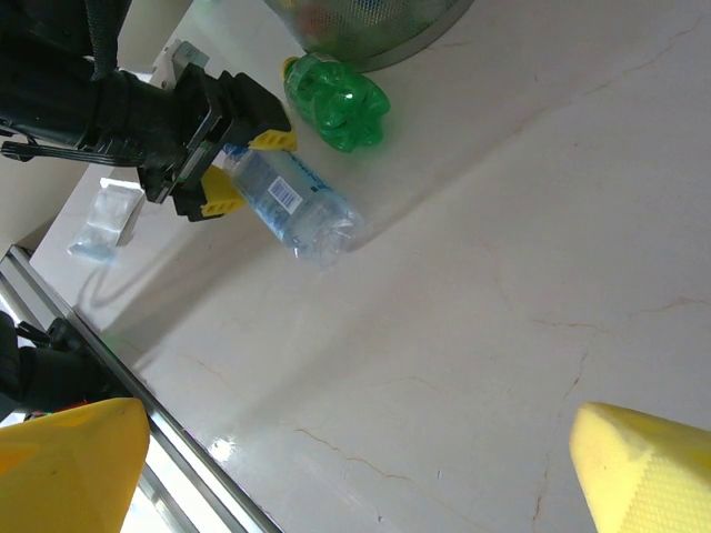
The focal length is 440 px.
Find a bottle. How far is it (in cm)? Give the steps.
Pixel: (341, 102)
Edge pixels: (310, 124), (360, 74)
Apparent size = √((360 - 310)² + (124 - 74)²) = 71 px
Physical size ≈ 5.7 cm
Depth = focal length × physical size / apparent size = 440 × 5.7 / 71 = 35.3 cm
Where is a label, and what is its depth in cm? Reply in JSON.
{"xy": [284, 194], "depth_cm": 34.1}
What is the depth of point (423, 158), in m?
0.365
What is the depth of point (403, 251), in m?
0.343
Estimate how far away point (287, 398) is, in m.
0.347
